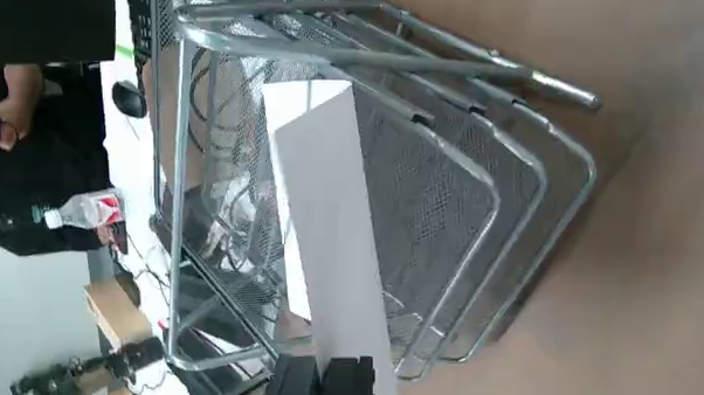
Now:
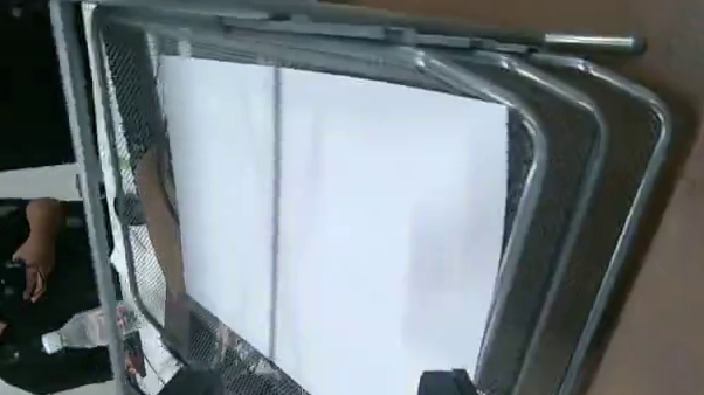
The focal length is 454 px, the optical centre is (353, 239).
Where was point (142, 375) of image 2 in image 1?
[123, 252]
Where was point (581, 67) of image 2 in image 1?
[545, 122]
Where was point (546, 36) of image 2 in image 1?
[533, 74]
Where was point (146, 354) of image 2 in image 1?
[131, 236]
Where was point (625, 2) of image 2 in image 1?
[595, 66]
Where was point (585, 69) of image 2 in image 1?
[547, 125]
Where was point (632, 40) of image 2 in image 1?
[593, 98]
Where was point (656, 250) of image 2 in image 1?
[571, 251]
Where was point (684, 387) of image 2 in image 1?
[565, 344]
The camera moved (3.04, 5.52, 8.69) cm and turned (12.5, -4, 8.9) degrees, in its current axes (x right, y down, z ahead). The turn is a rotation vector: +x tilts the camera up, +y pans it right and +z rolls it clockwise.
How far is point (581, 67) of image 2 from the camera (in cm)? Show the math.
Match in image 1: (545, 122)
Lens distortion: small
Without the rotation = (545, 122) rotated by (-12.5, 4, -8.9) degrees = (562, 191)
Parallax in y = 191 - 67 = 124 px
Pixels from centre = 191 - 239 = -48 px
Depth = (focal length × move down - pixels from centre × move ahead) / parallax = (454 × 5.52 - (-48) × 8.69) / 124 = (2506.08 - (-417.12)) / 124 = 2923.2 / 124 = 23.6 cm
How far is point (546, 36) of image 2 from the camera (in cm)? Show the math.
Match in image 1: (533, 74)
Lens distortion: small
Without the rotation = (533, 74) rotated by (-12.5, 4, -8.9) degrees = (539, 149)
Parallax in y = 149 - 36 = 113 px
Pixels from centre = 149 - 239 = -90 px
Depth = (focal length × move down - pixels from centre × move ahead) / parallax = (454 × 5.52 - (-90) × 8.69) / 113 = (2506.08 - (-782.1)) / 113 = 3288.18 / 113 = 29.1 cm
